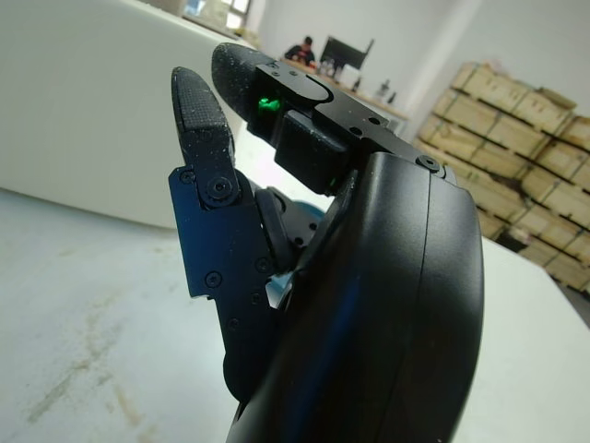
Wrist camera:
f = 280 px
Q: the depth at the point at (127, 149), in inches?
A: Approximately 5.8 in.
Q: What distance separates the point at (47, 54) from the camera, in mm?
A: Depth: 117 mm.
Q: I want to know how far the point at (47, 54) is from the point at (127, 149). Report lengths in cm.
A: I'd say 4.9 cm.
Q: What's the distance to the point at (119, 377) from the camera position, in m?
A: Somewhere near 0.103 m.
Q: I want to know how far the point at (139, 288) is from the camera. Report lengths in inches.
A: Close to 5.4 in.
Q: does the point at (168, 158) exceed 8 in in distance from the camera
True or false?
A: false
